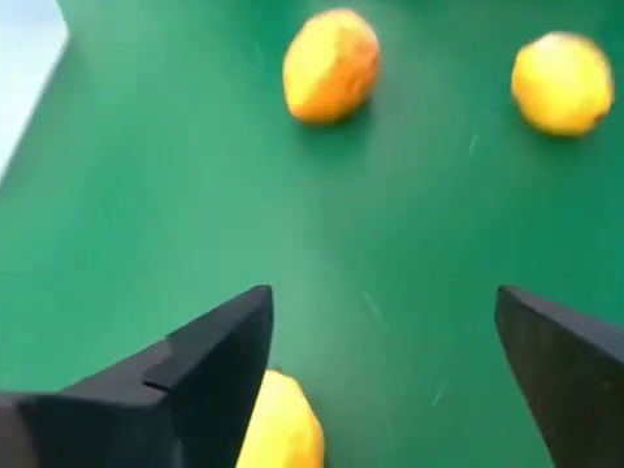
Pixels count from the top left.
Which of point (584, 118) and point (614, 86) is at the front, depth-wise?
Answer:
point (584, 118)
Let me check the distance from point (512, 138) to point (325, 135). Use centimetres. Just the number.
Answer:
12.8
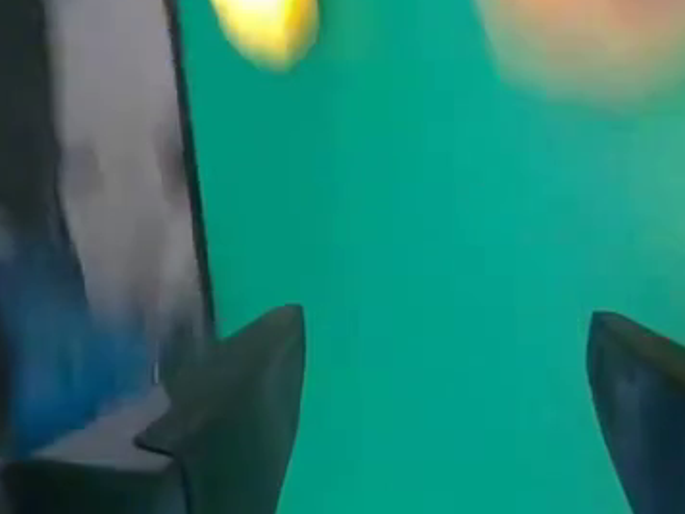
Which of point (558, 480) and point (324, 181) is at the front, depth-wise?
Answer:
point (558, 480)
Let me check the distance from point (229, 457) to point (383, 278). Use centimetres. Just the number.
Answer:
22.5
